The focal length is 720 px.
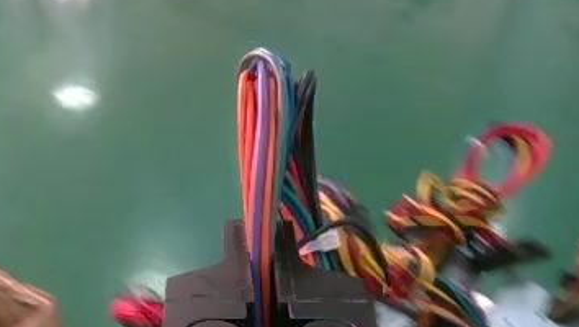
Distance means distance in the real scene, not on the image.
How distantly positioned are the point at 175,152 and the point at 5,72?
75.0 cm

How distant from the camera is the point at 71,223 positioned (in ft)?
6.101

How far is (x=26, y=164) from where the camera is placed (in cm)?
203.7

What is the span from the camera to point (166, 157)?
216.6cm

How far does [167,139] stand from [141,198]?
31.8 centimetres

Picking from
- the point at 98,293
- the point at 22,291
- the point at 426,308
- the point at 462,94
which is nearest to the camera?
the point at 426,308

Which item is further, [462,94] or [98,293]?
[462,94]

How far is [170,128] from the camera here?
2.297m

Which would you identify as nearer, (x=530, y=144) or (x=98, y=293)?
(x=530, y=144)

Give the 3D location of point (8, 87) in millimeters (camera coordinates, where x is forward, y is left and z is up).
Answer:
(2372, 956, 260)

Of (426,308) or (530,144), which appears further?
(530,144)

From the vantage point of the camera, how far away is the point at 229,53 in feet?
9.175

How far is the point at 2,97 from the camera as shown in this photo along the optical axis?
2.315 meters

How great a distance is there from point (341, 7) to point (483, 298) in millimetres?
2978

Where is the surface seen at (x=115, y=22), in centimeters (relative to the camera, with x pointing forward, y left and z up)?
(288.6, 70.8, 56.9)

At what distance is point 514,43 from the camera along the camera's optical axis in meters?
3.257

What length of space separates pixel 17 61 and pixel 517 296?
237.8 centimetres

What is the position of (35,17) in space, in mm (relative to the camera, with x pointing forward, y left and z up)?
(2827, 1021, 586)

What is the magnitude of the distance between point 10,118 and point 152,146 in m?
0.473

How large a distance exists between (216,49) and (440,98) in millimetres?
867

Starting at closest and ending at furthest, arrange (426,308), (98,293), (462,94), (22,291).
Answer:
(426,308) → (22,291) → (98,293) → (462,94)

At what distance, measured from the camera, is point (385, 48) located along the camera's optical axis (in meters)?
3.063

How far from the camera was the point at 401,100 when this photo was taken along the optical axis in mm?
2721
